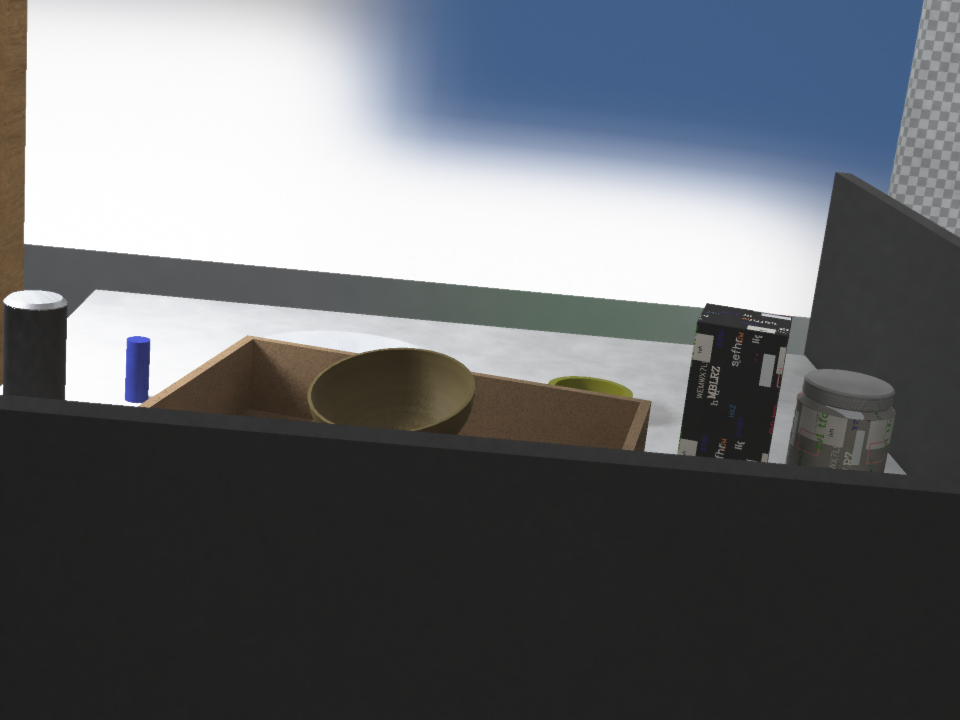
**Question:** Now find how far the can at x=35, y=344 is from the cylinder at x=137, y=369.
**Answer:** approximately 0.6 ft

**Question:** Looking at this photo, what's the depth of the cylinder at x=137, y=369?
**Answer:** approximately 4.6 ft

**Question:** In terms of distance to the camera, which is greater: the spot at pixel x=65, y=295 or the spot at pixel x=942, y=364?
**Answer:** the spot at pixel x=65, y=295

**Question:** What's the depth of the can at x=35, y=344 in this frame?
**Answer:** approximately 4.0 ft

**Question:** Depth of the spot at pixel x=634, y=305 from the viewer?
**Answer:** approximately 18.9 ft

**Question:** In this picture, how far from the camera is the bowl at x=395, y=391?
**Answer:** approximately 4.3 ft

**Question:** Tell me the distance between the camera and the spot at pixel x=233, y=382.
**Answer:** approximately 4.5 ft

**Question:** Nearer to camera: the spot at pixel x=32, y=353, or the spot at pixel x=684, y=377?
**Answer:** the spot at pixel x=32, y=353

